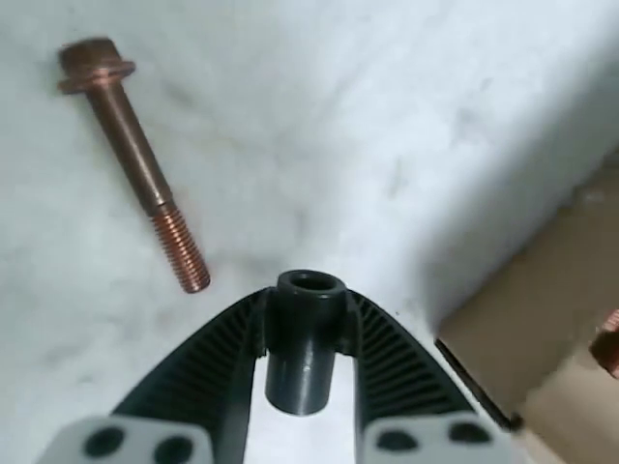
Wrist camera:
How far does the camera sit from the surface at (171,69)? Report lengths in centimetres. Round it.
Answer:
around 12 cm
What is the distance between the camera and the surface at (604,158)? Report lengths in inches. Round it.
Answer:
around 5 in
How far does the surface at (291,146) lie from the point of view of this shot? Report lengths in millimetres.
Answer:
around 131 mm
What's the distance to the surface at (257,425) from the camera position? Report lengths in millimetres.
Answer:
around 153 mm
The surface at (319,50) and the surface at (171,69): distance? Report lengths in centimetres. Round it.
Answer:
around 4 cm
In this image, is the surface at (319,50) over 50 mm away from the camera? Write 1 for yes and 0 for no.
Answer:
1
